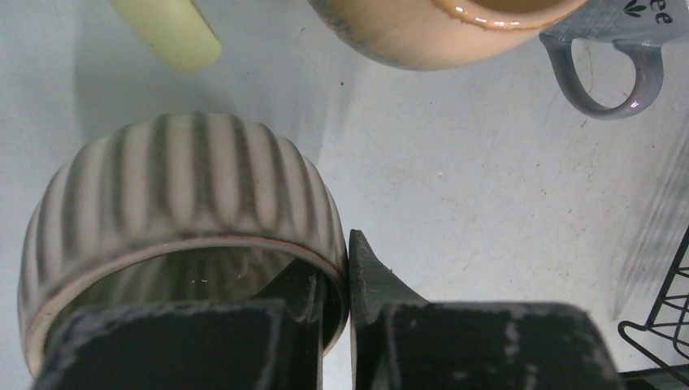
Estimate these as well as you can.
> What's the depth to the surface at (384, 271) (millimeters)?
97 mm
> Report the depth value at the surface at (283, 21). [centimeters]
15.5 cm
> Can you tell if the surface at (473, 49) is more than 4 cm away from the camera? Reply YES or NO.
YES
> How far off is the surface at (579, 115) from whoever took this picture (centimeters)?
22.7 cm
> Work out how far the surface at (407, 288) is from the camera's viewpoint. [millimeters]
85 mm
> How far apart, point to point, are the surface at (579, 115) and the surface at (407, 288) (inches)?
8.3 in
